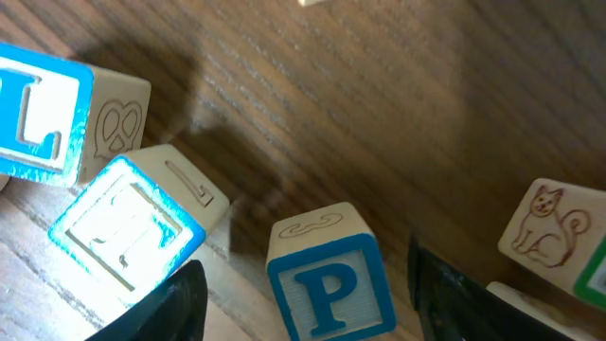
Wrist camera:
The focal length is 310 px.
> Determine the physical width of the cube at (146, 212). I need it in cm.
4.0
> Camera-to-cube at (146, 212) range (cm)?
7.5
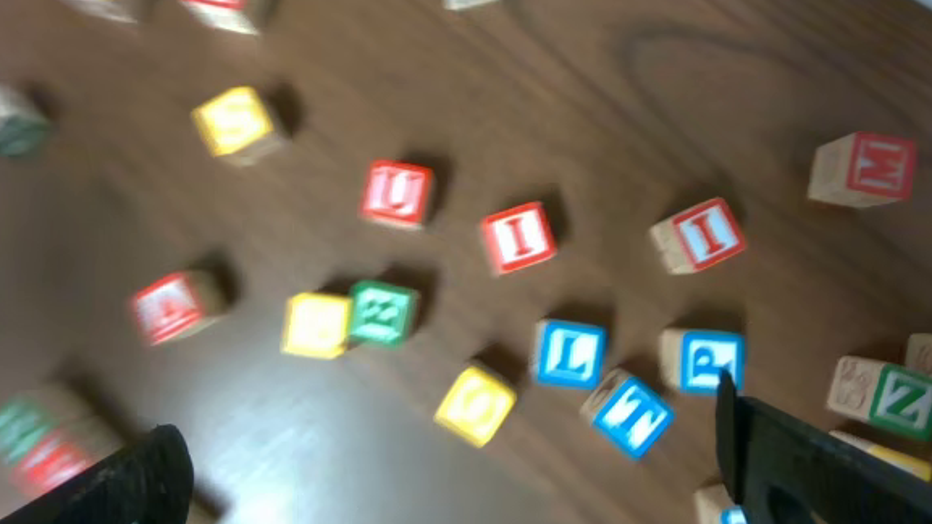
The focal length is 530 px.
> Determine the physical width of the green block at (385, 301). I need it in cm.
3.1
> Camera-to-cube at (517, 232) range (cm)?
26.7
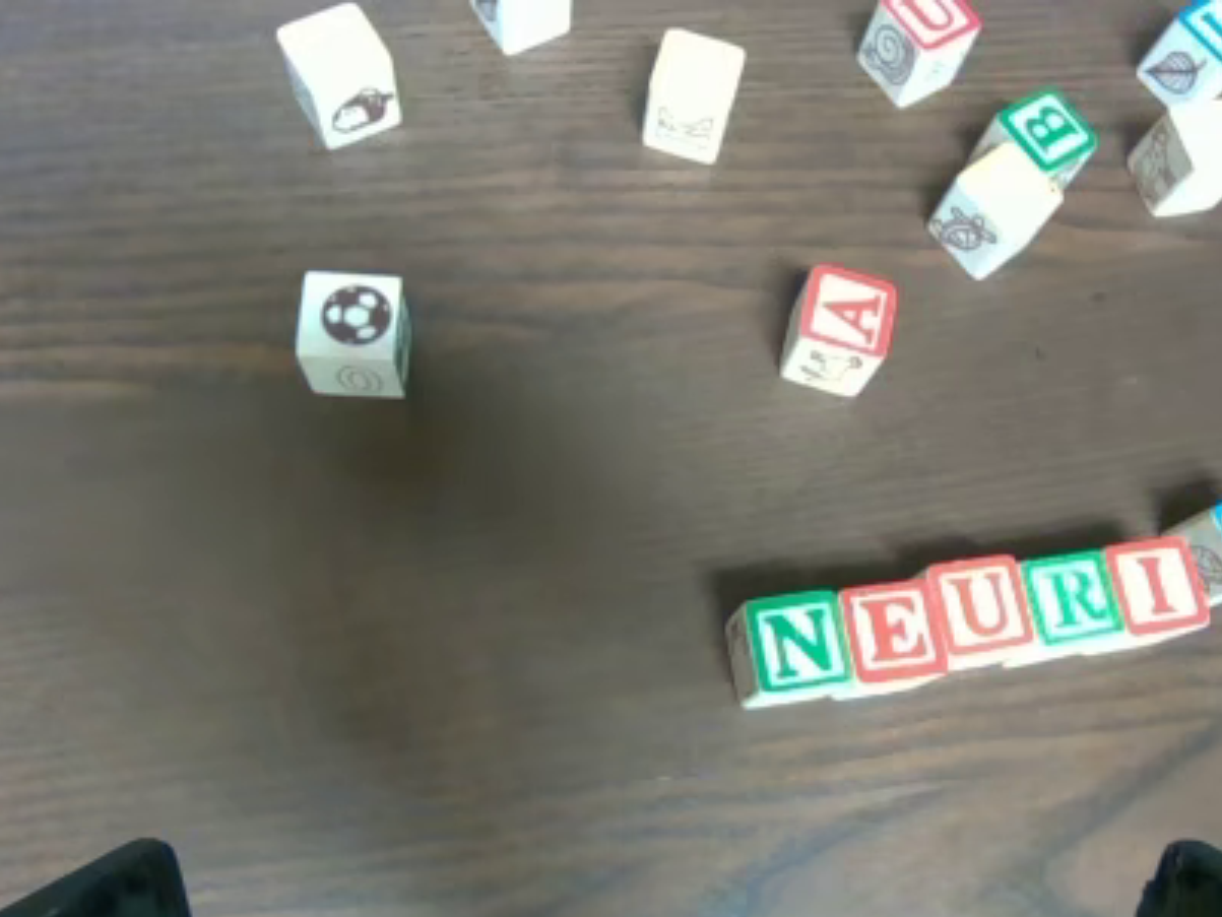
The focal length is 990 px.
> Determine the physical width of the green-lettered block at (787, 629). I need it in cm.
3.4
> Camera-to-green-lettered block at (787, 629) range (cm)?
29.7
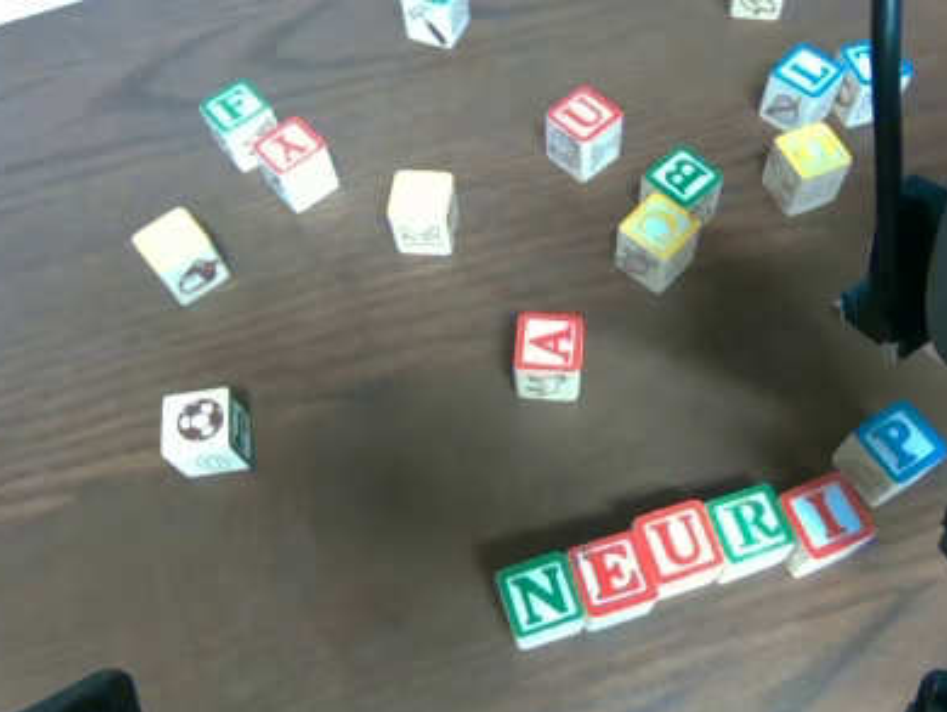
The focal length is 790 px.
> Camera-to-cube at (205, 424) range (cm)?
34.9
